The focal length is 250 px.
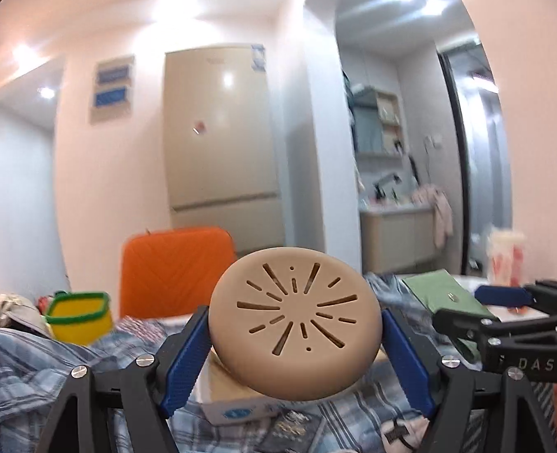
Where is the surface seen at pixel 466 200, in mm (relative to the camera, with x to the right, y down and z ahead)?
(1513, -238, 1634)

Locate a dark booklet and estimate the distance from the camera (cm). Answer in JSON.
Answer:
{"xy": [292, 436], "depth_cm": 17.2}

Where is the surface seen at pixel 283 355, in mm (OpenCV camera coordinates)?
(2, 49, 88)

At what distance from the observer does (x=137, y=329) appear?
39.4cm

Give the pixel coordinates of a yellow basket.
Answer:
(78, 317)

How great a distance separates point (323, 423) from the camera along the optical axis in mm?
192

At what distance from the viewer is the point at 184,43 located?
1427mm

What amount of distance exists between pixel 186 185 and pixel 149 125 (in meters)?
0.75

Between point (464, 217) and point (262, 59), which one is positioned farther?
point (464, 217)

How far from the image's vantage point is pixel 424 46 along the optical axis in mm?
1588

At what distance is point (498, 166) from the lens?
226.3 centimetres

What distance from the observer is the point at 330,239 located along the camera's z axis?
1.40 metres

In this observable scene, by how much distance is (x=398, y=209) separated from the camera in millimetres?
1523

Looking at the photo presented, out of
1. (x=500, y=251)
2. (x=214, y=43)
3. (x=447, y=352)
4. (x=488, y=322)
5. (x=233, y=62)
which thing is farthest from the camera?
(x=214, y=43)

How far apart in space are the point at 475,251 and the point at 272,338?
246.8 cm

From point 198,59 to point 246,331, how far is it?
134.1 cm

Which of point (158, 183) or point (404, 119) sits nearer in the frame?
point (158, 183)

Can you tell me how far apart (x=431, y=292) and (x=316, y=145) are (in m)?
1.27

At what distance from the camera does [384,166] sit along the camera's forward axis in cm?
200.7
